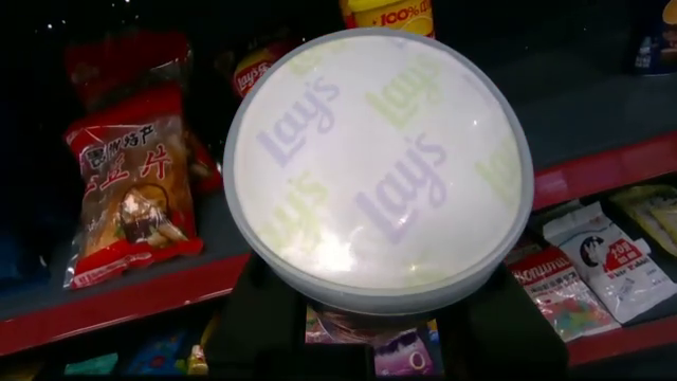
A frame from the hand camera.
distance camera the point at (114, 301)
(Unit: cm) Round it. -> 41
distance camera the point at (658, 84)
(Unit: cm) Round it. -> 42
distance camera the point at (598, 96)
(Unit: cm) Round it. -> 44
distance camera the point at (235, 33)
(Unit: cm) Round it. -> 54
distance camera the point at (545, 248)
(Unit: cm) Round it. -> 71
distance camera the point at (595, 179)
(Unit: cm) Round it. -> 36
